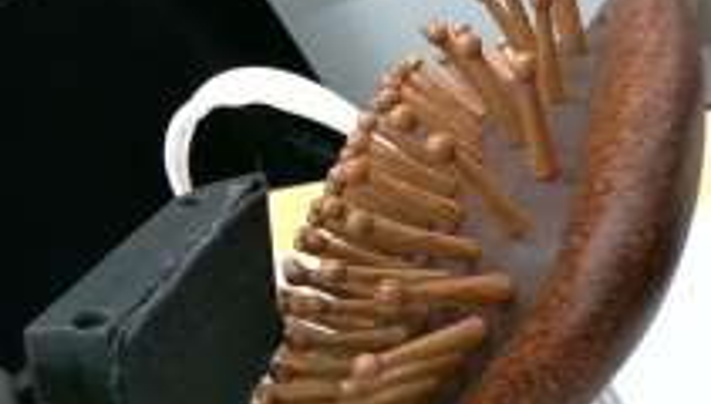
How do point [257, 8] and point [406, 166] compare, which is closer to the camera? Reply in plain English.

Point [406, 166] sits closer.

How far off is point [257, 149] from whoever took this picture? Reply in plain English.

Close to 63.3 inches.

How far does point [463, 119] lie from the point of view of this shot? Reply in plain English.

Point [463, 119] sits about 3.4 inches away.

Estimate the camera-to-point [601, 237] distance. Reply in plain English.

Roughly 2.7 inches.

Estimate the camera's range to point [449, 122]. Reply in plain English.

3.4 inches, roughly.

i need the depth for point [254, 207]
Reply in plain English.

3.7 inches.

